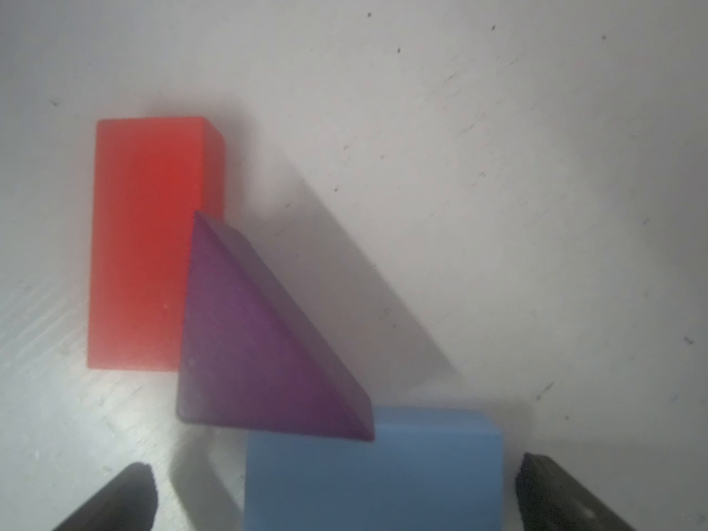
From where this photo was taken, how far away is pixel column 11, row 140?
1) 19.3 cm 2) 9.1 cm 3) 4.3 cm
2
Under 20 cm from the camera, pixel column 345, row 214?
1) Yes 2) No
1
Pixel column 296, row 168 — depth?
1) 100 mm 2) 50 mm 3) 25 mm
1
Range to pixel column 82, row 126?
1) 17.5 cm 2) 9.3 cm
2
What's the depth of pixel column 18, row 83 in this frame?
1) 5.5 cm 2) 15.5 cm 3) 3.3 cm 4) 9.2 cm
4
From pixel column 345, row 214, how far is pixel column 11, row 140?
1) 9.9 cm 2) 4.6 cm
1
